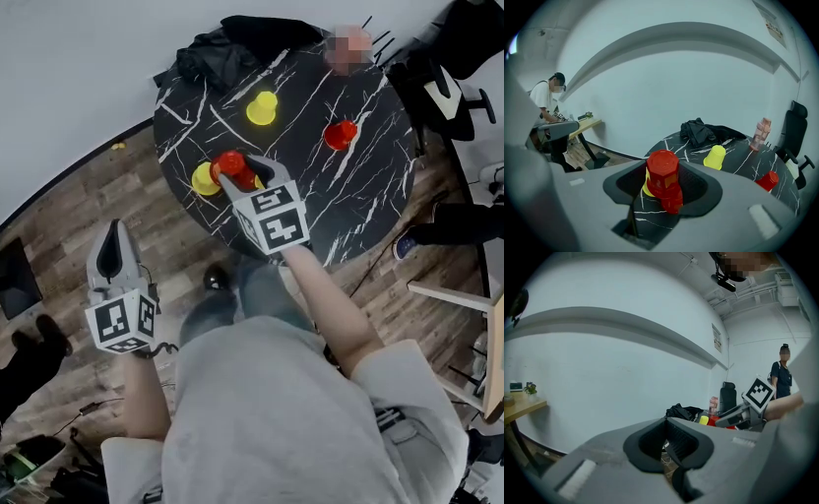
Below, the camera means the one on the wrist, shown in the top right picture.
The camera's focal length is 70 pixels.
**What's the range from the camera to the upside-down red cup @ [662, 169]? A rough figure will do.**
approx. 10 cm

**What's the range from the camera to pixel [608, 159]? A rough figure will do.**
approx. 105 cm

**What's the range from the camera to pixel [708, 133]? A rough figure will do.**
approx. 36 cm

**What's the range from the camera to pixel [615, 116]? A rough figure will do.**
approx. 83 cm

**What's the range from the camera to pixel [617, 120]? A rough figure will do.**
approx. 85 cm

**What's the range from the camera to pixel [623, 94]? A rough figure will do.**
approx. 70 cm

